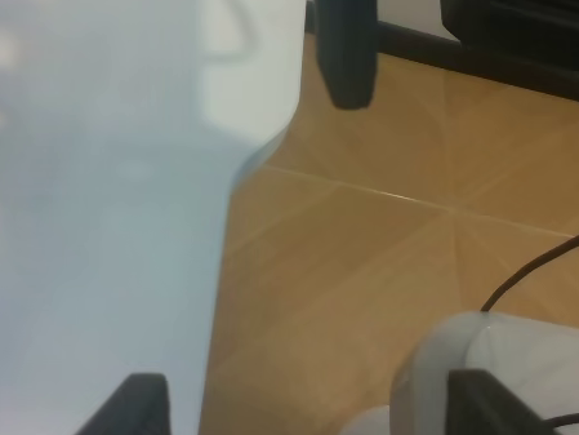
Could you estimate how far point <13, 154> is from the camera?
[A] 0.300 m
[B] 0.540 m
A
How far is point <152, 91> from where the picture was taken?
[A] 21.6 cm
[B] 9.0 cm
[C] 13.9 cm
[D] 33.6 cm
D
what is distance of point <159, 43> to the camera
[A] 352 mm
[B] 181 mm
A
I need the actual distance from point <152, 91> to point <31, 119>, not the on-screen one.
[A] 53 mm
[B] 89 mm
A
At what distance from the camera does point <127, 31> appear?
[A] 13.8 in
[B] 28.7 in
A
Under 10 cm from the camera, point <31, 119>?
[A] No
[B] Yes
A
